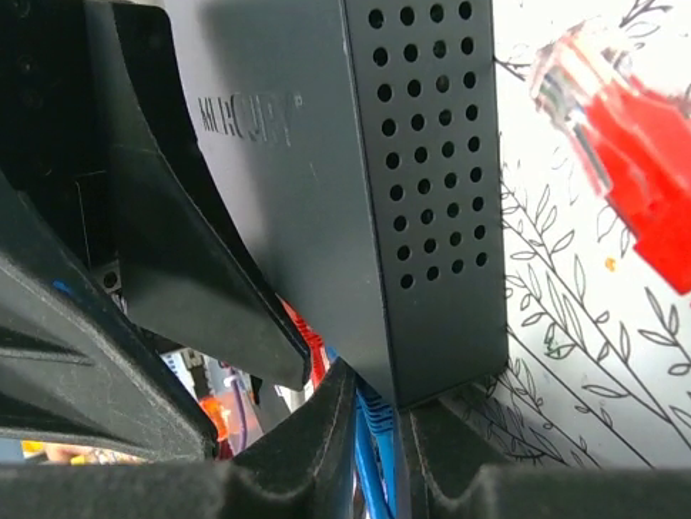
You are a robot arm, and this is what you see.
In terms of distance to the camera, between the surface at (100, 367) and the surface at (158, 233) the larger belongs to the surface at (158, 233).
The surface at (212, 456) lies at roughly 12.7 cm from the camera.
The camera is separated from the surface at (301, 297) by 14.2 cm.
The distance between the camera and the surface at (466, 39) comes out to 8.9 cm.
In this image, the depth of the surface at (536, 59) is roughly 8.0 cm.
